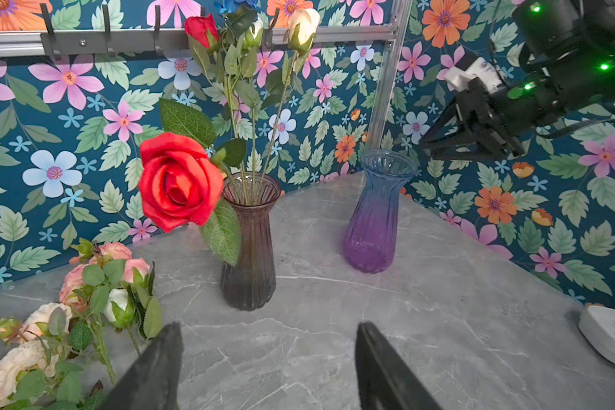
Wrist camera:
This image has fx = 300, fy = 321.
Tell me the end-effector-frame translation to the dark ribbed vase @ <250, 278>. left by 4.0 centimeters, down by 30.3 centimeters, forward by 31.6 centimeters
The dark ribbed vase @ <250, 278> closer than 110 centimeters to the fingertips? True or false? true
